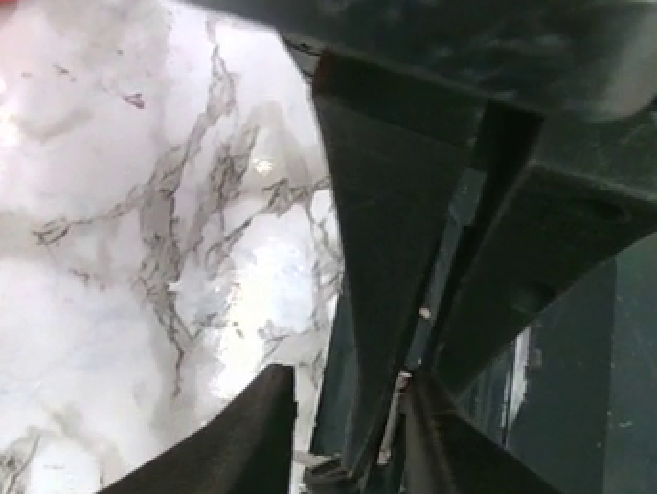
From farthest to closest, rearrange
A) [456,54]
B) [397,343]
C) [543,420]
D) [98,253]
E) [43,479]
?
[543,420], [98,253], [43,479], [397,343], [456,54]

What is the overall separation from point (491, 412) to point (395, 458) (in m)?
0.201

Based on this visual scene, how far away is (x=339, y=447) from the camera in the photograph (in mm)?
326

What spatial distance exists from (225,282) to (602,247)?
9.25 inches

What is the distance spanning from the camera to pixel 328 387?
330mm

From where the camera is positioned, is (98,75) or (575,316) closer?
(98,75)

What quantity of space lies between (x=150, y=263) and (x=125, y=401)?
5.7cm

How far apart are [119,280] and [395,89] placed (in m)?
0.238

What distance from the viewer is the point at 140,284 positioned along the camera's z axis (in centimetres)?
31.1

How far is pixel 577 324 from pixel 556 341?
18mm

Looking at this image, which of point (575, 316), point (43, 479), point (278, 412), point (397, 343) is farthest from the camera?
point (575, 316)

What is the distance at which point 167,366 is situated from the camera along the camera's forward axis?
305mm

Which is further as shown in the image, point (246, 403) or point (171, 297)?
point (171, 297)

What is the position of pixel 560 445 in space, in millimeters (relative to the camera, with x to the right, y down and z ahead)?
(116, 100, 364)

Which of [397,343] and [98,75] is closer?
[397,343]

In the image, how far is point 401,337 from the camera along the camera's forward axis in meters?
0.143

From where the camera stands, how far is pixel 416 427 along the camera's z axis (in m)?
0.108

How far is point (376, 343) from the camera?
0.145 metres

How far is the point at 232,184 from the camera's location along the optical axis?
33.8 centimetres

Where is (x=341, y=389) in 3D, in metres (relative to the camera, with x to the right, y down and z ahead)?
(0.006, 0.064, 0.332)

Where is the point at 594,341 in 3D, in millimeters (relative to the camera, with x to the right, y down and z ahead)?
(143, 51, 391)

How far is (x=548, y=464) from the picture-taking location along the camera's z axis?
35.9 centimetres
